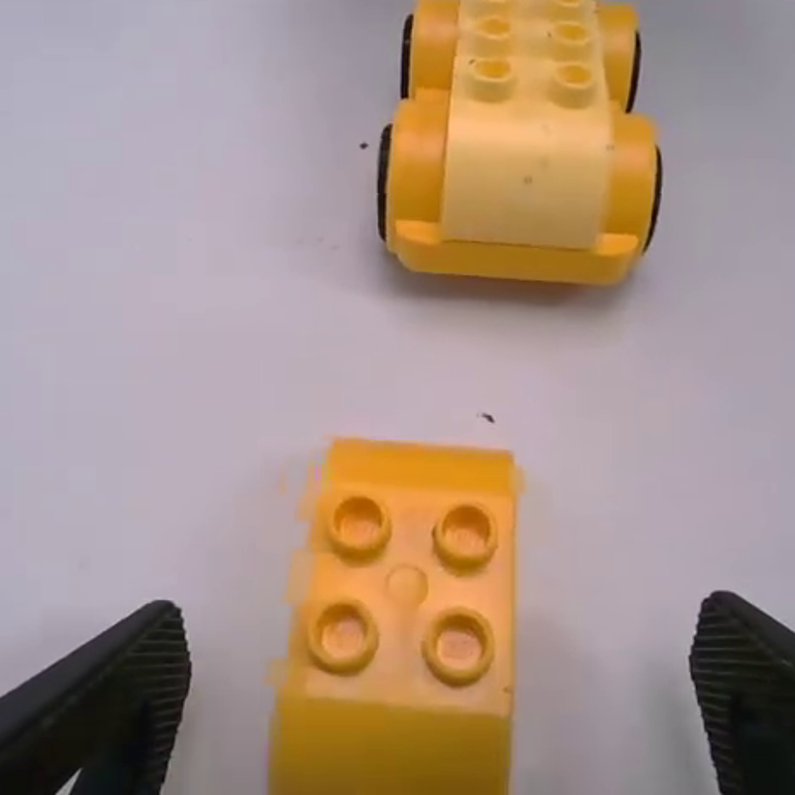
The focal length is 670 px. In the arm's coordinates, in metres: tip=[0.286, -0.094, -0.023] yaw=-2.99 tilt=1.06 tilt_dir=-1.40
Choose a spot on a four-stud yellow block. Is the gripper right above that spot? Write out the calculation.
Four-stud yellow block: pixel (404, 616)
Where the gripper would land: (442, 633)
Gap right in the image ≈ -0.005 m
Gap up in the image ≈ 0.001 m
Image right, in the arm's axes = (cos(yaw), sin(yaw)) = (cos(-2.99), sin(-2.99)) = (-0.989, -0.151)
Image up, in the arm's axes = (-sin(yaw), cos(yaw)) = (0.151, -0.989)
Move = gap right · image right + gap up · image up = -0.005 · (-0.989, -0.151) + 0.001 · (0.151, -0.989) = (0.005, 0.000) m
Target = tip + move = (0.286, -0.094) + (0.005, 0.000) = (0.291, -0.094) m
Length of the move = √(0.005² + 0.000²) = 0.005 m
Lined up (within 0.02 m)? 0.005 < 0.02, so yes
